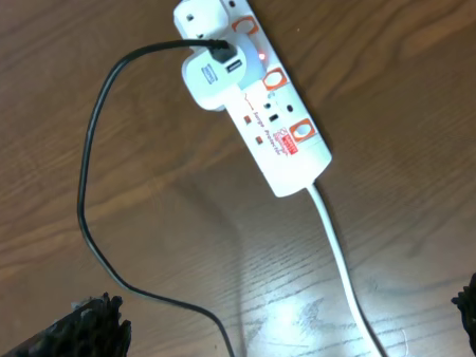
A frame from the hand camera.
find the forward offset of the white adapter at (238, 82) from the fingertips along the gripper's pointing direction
22.5 cm.
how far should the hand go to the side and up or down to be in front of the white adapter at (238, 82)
Left by 3.6 cm and up by 3.3 cm.
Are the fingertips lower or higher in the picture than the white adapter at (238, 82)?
Lower.
